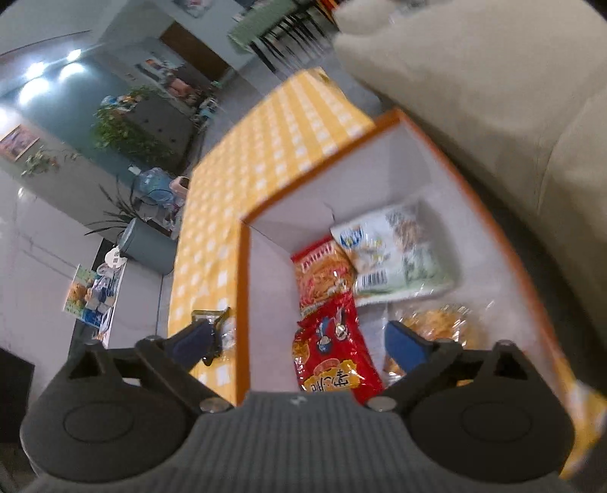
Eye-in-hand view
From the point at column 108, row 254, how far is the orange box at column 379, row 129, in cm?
I get 197.4 cm.
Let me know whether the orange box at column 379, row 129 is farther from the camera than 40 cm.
nope
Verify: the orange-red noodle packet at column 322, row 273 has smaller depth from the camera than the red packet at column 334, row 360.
nope
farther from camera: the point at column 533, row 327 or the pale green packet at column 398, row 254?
The pale green packet at column 398, row 254 is the farther one.
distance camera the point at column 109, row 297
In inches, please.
About 56.5 in.
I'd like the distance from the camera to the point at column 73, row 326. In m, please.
1.318 m or so.
